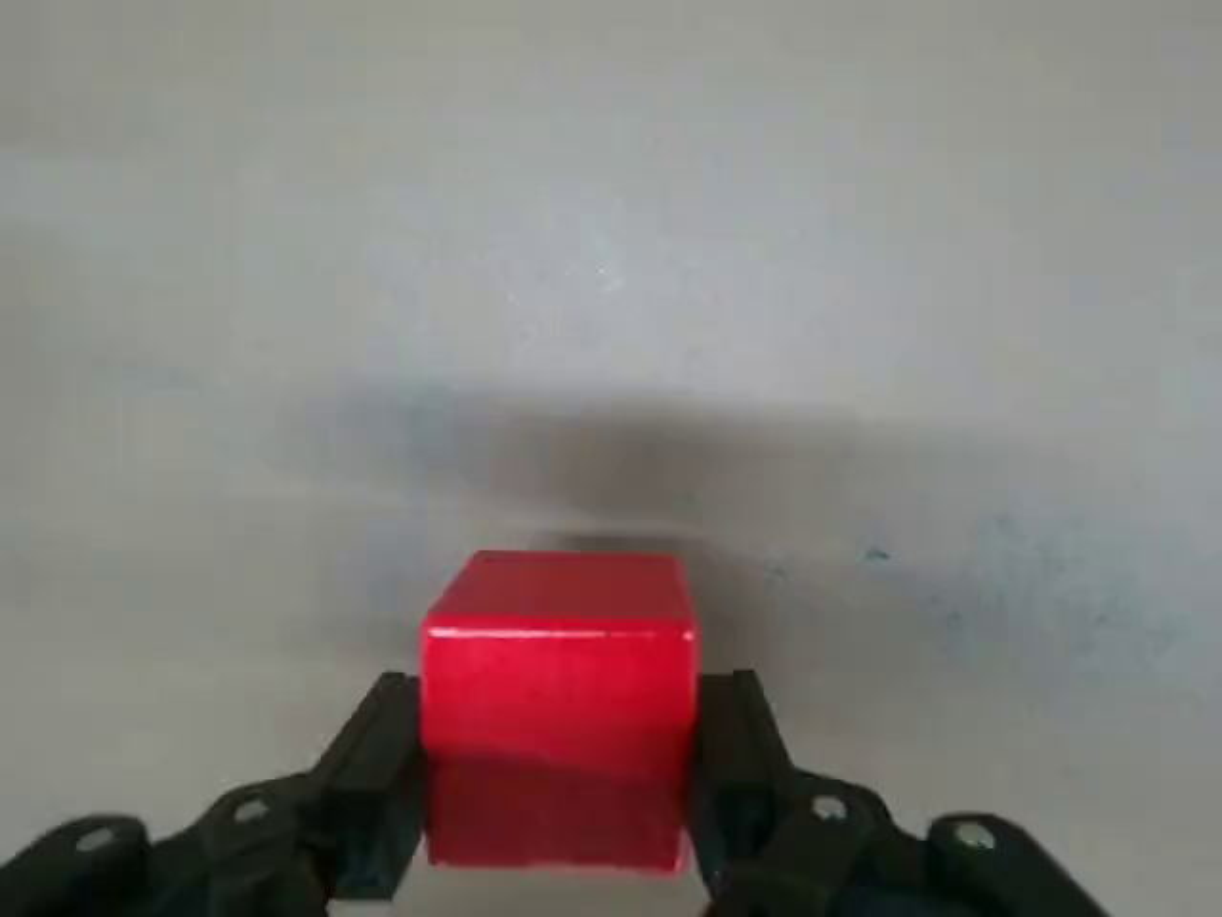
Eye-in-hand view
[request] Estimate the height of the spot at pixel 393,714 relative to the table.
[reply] 11.0 centimeters
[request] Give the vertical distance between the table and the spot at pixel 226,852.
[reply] 14.7 centimeters
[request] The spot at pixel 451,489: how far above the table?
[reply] 0.0 centimeters
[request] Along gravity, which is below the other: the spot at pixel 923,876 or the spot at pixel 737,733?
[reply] the spot at pixel 737,733
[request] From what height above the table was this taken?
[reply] 22.6 centimeters
